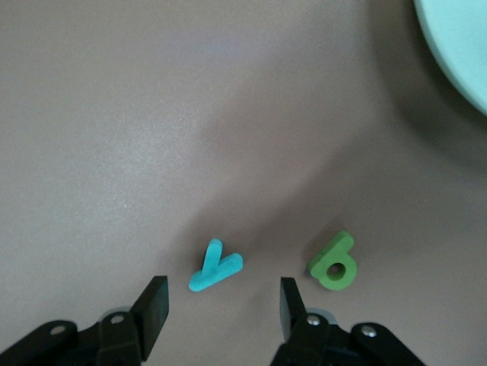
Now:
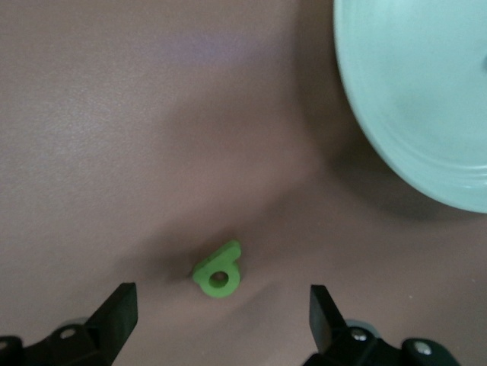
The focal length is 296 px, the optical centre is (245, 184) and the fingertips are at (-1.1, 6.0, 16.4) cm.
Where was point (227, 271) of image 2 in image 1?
[343, 261]
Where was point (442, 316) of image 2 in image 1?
out of view
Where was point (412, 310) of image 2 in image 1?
out of view
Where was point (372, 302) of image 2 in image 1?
out of view
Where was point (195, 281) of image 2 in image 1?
[313, 276]
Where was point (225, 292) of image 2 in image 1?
[343, 284]
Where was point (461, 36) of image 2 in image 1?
out of view
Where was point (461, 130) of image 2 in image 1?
out of view
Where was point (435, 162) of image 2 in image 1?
out of view
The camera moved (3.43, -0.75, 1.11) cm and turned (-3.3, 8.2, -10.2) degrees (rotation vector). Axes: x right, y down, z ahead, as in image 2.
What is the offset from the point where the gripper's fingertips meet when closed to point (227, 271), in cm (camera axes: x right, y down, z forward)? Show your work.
Match in image 1: (343, 261)
Lens distortion: small
Corrected for the turn = (343, 261) rotated by (3.3, -8.2, 10.2) degrees = (284, 253)
Disparity in x = 284 - 227 = 57 px
Pixels from centre = 284 - 245 = 39 px
Depth = (focal length * move right - pixels from centre * move ahead) / disparity = (296 * 3.43 - 39 * 1.11) / 57 = (1015.28 - 43.29) / 57 = 971.99 / 57 = 17.1 cm
Right of the camera = (x - centre x) * depth / focal length = (227 - 245) * 17.1 / 296 = -1.0 cm
Down from the camera = (y - centre y) * depth / focal length = (271 - 184) * 17.1 / 296 = 5.0 cm
Offset = (right, down, depth) - fingertips = (-1.0, 5.0, 17.1) - (-1.1, 6.0, 16.4) = (0.1, -1.0, 0.7) cm
Is that point where the fingertips would close? maybe
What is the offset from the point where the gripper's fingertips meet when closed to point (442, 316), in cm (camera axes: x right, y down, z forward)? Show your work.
Match in image 1: out of view, so can't triangulate
Depth by eye: about 19.7 cm
Right of the camera: about 13.3 cm
Down from the camera: about 8.9 cm
Offset = (right, down, depth) - fingertips = (13.3, 8.9, 19.7) - (-1.1, 6.0, 16.4) = (14.4, 2.9, 3.3) cm
Is that point where the fingertips would close? no
